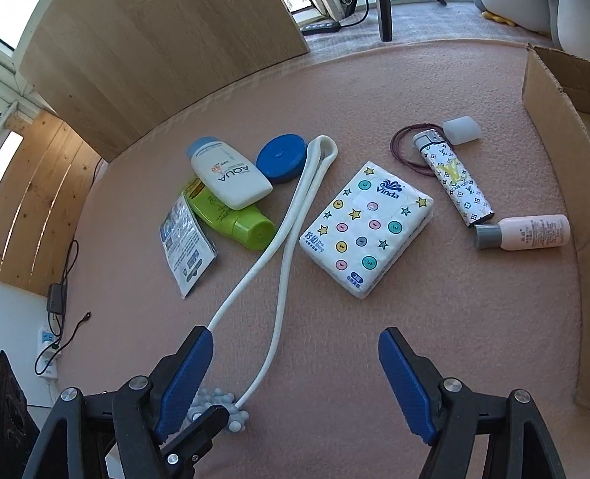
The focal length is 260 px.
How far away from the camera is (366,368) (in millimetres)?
143

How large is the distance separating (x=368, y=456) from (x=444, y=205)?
0.17m

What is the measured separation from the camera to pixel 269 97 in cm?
29.6

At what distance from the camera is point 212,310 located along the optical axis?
211 mm

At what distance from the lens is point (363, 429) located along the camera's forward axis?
0.13 m

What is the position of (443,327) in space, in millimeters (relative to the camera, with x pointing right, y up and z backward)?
(88, -51, -132)

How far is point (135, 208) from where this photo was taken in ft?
1.15

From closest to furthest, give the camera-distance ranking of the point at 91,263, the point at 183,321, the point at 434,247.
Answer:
the point at 434,247
the point at 183,321
the point at 91,263

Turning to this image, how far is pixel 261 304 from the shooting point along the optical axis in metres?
0.19

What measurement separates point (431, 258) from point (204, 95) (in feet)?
1.39

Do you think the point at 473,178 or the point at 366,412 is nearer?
the point at 366,412

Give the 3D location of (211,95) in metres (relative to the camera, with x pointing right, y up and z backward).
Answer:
(-0.138, 0.244, -0.381)

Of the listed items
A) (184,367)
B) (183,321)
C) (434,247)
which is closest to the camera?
(184,367)

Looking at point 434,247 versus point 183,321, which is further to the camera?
point 183,321

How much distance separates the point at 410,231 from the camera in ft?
0.46

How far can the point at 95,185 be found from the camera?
0.54m

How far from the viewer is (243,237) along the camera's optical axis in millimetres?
195

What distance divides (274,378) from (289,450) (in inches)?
2.18

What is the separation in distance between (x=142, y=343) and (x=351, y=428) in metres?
0.23

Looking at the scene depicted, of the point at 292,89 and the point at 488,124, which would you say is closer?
the point at 488,124

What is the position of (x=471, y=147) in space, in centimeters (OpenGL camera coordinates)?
(13.5, 7.4, -16.3)

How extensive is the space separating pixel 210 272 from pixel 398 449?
204 millimetres

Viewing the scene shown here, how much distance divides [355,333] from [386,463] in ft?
0.30
